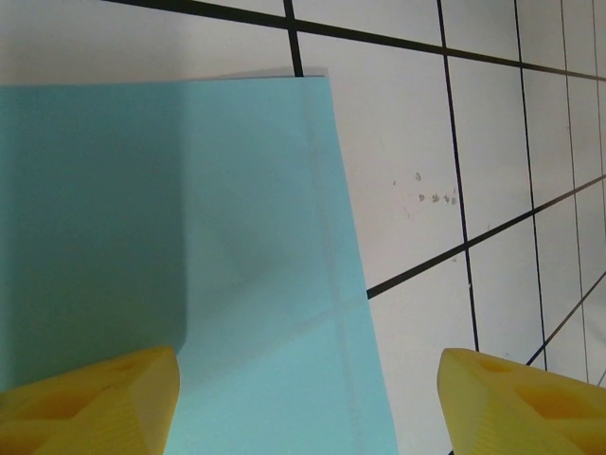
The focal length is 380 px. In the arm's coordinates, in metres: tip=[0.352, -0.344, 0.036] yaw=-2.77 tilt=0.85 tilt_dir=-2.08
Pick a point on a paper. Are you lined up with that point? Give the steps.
Paper: at (189, 265)
Spot straight below the gripper: (249, 345)
Offset right in the picture ~ -0.019 m
Offset up in the picture ~ 0.025 m
Picture right, in the arm's axes = (cos(yaw), sin(yaw)) = (cos(-2.77), sin(-2.77)) = (-0.932, -0.363)
Picture up, in the arm's axes = (-sin(yaw), cos(yaw)) = (0.363, -0.932)
Move = offset right * picture right + offset up * picture up = -0.019 * (-0.932, -0.363) + 0.025 * (0.363, -0.932) = (0.027, -0.016) m
Goal = tip + move = (0.352, -0.344) + (0.027, -0.016) = (0.379, -0.360) m
Length of the move = sqrt(0.027**2 + (-0.016)**2) = 0.031 m
Lined up (within 0.02 m)? 0.031 >= 0.02, so no
